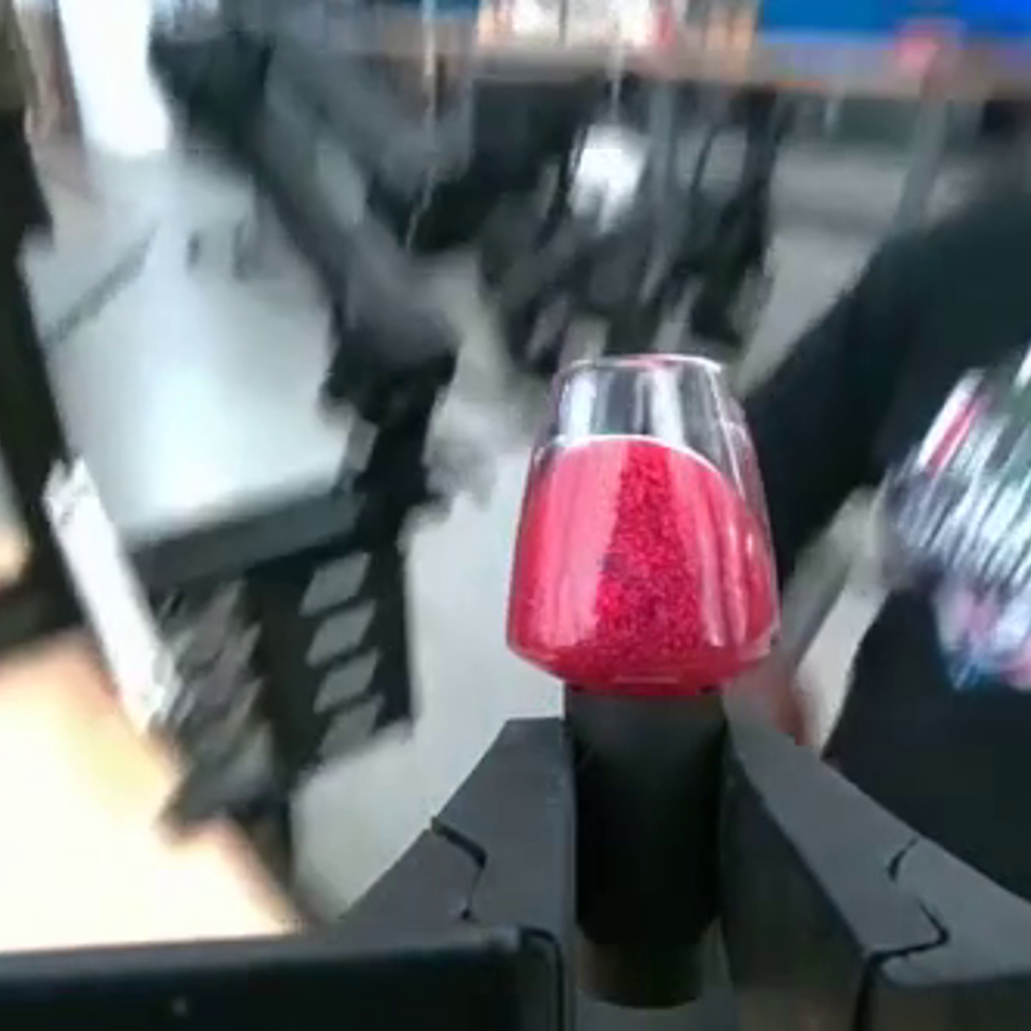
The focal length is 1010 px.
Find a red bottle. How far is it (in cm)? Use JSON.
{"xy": [647, 604], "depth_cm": 8.3}
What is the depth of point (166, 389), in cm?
306.7
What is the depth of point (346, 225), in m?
0.68
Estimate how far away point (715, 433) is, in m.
0.09
